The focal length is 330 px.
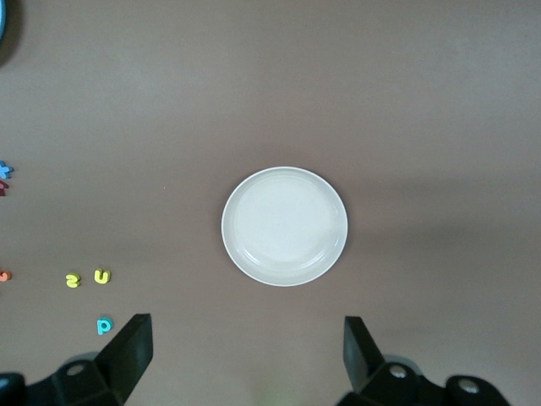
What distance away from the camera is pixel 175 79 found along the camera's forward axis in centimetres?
48.8

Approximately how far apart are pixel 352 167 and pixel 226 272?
0.276 metres

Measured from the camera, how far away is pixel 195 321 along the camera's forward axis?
0.598 meters

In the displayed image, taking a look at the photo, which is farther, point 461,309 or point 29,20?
point 461,309

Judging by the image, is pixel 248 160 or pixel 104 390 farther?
pixel 248 160

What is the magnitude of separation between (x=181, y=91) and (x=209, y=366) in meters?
0.499

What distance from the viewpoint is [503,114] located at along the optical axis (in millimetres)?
481

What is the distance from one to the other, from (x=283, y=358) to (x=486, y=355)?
1.207 ft

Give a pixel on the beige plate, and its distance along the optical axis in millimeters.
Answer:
(285, 227), 537 millimeters

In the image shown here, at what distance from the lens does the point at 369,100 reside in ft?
1.588

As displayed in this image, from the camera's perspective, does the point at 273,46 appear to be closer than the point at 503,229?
Yes

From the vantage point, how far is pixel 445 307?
1.859 feet

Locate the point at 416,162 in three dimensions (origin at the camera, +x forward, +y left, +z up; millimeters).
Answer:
(505, -223, 64)

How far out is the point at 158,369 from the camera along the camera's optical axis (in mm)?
630

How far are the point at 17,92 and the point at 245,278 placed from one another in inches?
18.40

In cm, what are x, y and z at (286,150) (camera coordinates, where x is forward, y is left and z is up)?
(50.9, -2.1, 8.3)

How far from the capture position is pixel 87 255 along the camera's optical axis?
0.571 metres

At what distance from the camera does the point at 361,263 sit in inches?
21.77
